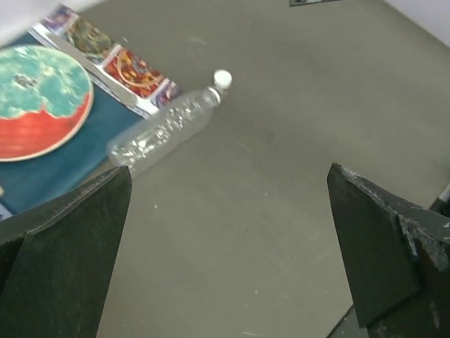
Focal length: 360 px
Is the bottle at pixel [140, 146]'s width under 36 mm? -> no
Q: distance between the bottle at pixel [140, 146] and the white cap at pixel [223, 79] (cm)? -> around 21 cm
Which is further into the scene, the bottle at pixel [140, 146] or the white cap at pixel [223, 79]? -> the white cap
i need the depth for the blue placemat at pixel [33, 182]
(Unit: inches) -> around 21 in
